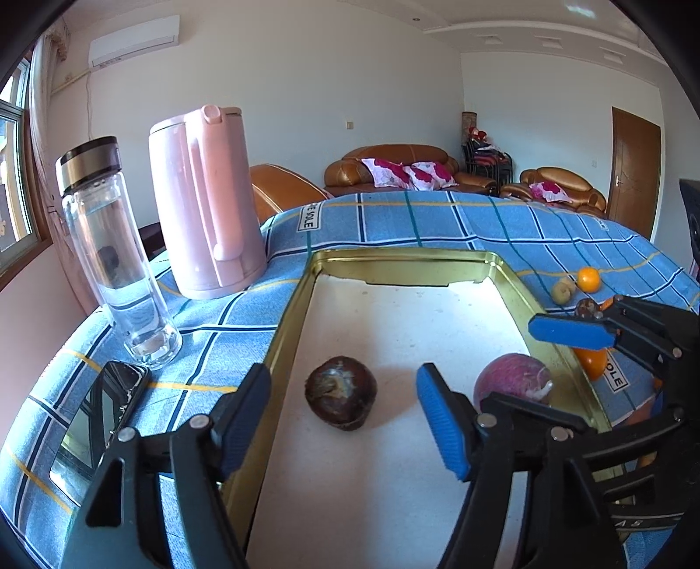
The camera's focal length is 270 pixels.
the spot at pixel column 304, row 99 depth estimate: 206 cm
the spot at pixel column 363, row 159 depth value: 243 cm
Distance (the spot at pixel column 375, row 413, the spot at pixel column 120, row 385): 23 cm
closer to viewer the spot at pixel column 120, row 385 vs the spot at pixel column 277, row 521: the spot at pixel column 277, row 521
